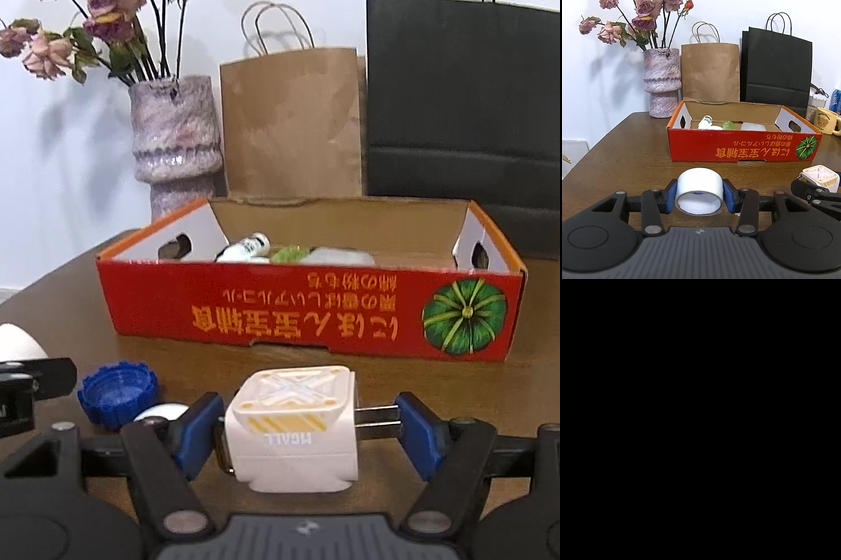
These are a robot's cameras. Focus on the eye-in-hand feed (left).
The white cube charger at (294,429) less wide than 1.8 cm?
Nope.

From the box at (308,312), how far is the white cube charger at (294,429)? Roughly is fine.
~18 cm.

